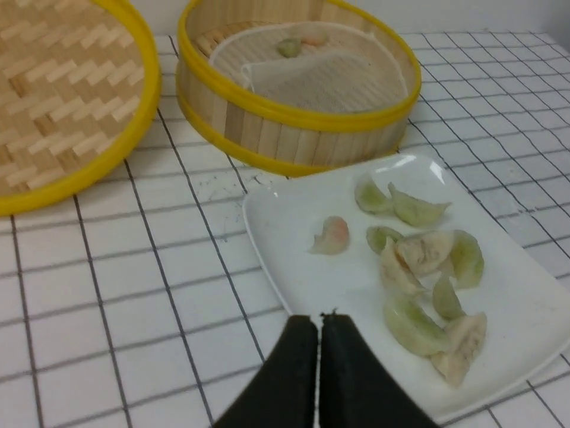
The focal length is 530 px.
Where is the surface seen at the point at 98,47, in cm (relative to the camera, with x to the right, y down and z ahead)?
(-16.5, -14.7, 48.9)

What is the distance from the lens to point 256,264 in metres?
0.43

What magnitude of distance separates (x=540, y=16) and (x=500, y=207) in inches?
19.17

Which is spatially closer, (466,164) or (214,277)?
(214,277)

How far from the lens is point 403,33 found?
79.5cm

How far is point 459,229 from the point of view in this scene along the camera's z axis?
19.51 inches

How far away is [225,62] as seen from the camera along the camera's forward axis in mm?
551

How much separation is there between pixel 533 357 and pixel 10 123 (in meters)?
0.46

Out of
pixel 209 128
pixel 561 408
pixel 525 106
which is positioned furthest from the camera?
pixel 525 106

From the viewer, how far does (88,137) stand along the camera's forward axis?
1.478 ft

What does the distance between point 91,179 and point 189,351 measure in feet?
0.52

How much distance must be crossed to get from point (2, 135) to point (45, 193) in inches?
3.11

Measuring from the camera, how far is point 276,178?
50.5 centimetres

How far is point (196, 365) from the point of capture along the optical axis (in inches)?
14.15

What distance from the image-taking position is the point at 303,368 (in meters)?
0.09

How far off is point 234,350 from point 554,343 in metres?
0.25

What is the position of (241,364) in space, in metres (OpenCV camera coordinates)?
(-0.029, 0.102, 0.365)

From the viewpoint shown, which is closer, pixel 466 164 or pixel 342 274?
pixel 342 274

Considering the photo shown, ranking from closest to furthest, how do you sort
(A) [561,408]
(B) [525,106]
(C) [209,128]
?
(A) [561,408], (C) [209,128], (B) [525,106]

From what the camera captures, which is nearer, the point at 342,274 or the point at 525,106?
the point at 342,274

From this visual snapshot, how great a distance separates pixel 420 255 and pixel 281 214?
121 millimetres

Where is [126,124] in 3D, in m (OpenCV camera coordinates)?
(-0.130, -0.073, 0.448)

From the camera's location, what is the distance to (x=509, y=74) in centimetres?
77.8
